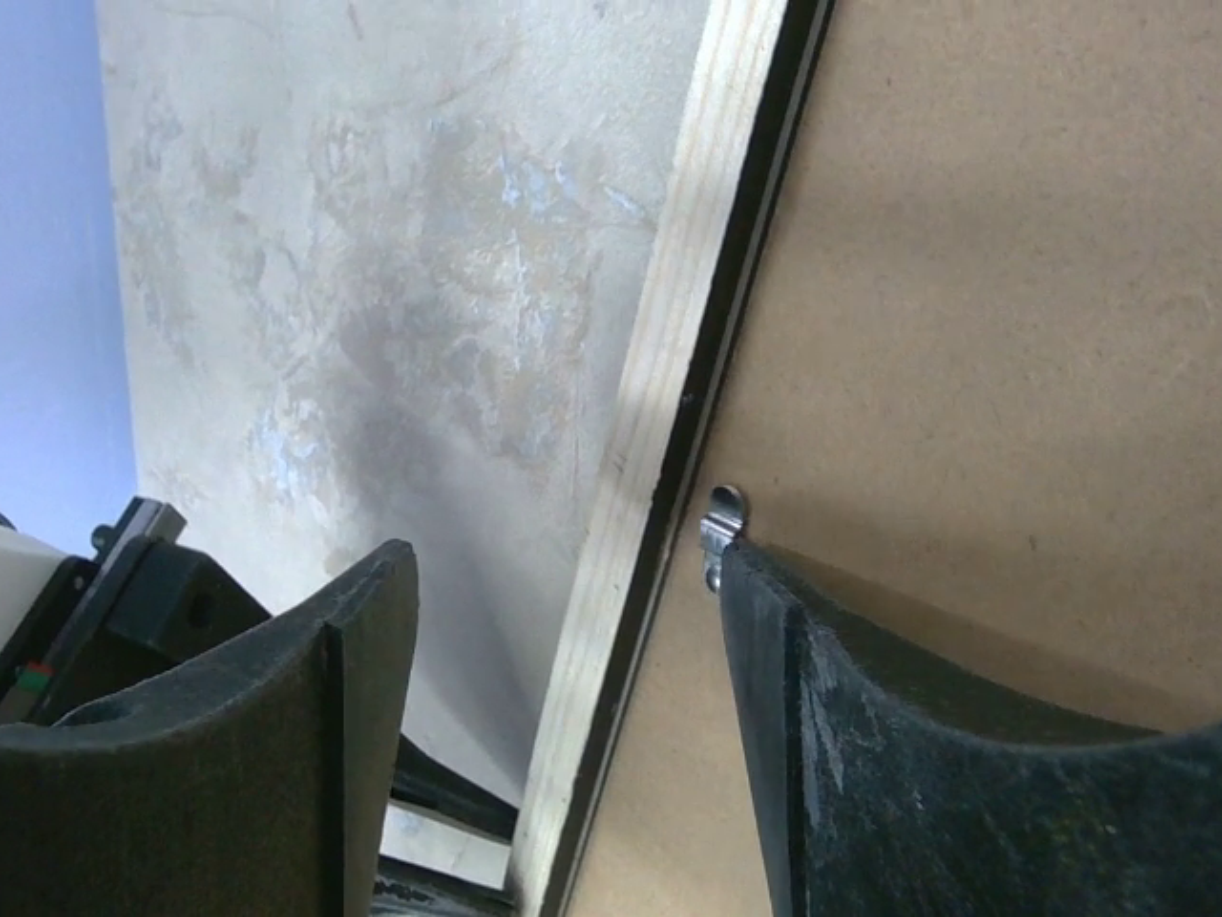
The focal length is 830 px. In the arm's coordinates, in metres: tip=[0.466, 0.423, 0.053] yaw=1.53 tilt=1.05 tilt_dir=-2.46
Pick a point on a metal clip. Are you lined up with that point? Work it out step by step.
Metal clip: at (722, 524)
Where the gripper would land if lowered vertically: (644, 538)
Gap right in the picture ≈ 0.015 m
Gap up in the picture ≈ 0.005 m
Picture right, in the arm's axes = (cos(yaw), sin(yaw)) = (cos(1.53), sin(1.53)) = (0.041, 0.999)
Picture up, in the arm's axes = (-sin(yaw), cos(yaw)) = (-0.999, 0.041)
Move = gap right * picture right + gap up * picture up = 0.015 * (0.041, 0.999) + 0.005 * (-0.999, 0.041) = (-0.004, 0.015) m
Goal = tip + move = (0.466, 0.423) + (-0.004, 0.015) = (0.462, 0.438) m
Length of the move = sqrt((-0.004)^2 + 0.015^2) = 0.016 m
Lined up (within 0.02 m)? 0.016 < 0.02, so yes
